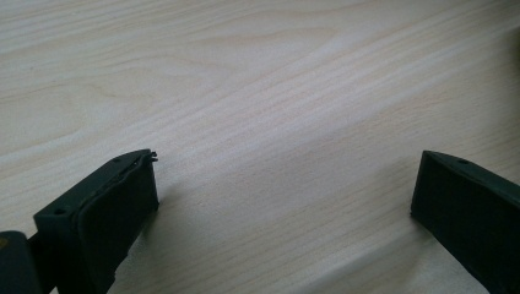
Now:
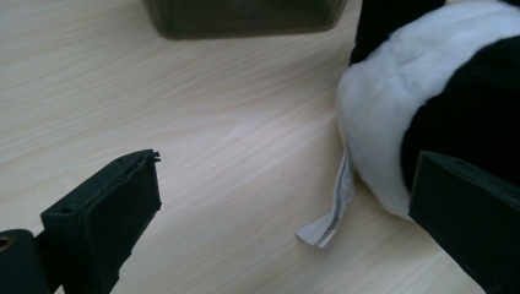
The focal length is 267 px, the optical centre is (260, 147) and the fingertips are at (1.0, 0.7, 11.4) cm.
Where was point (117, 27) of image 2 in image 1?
out of view
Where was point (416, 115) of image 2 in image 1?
out of view
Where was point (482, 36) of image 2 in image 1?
out of view
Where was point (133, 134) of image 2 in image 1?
[176, 34]
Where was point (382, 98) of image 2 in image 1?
out of view
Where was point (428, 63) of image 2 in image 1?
out of view
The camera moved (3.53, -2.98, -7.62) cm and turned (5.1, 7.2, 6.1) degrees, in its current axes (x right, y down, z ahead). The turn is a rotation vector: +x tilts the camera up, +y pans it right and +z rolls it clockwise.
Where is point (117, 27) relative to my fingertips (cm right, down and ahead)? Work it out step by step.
Same point in image 1: out of view, so can't triangulate
Estimated depth ≈ 27.4 cm
Right of the camera ≈ -14.8 cm
Down from the camera ≈ -12.4 cm
Offset = (right, down, depth) - fingertips = (-14.8, -12.4, 27.4) - (1.0, 0.7, 11.4) = (-15.8, -13.1, 16.0) cm
Would the fingertips close on that exact spot? no
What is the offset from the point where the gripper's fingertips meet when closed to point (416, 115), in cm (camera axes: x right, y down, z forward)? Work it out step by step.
Same point in image 1: out of view, so can't triangulate
Estimated depth ≈ 12.6 cm
Right of the camera = (x - centre x) · depth / focal length = (416 - 260) · 12.6 / 267 = 7.4 cm
Down from the camera = (y - centre y) · depth / focal length = (115 - 147) · 12.6 / 267 = -1.5 cm
Offset = (right, down, depth) - fingertips = (7.4, -1.5, 12.6) - (1.0, 0.7, 11.4) = (6.4, -2.2, 1.2) cm
Would the fingertips close on that exact spot? no
